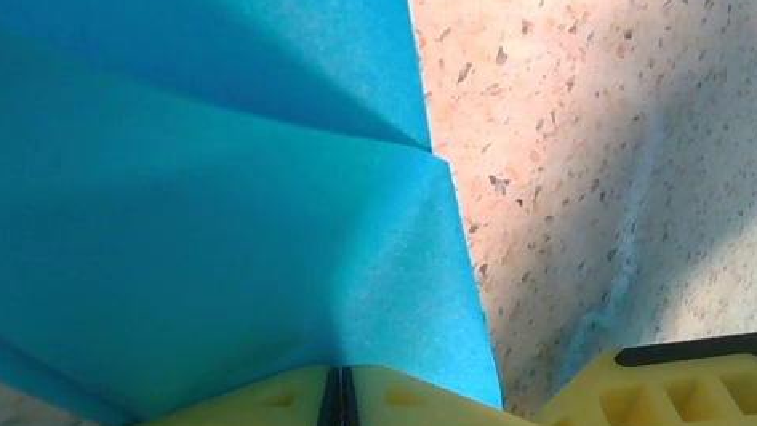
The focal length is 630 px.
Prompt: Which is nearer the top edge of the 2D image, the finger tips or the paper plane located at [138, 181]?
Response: the paper plane located at [138, 181]

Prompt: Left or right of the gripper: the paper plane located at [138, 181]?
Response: left

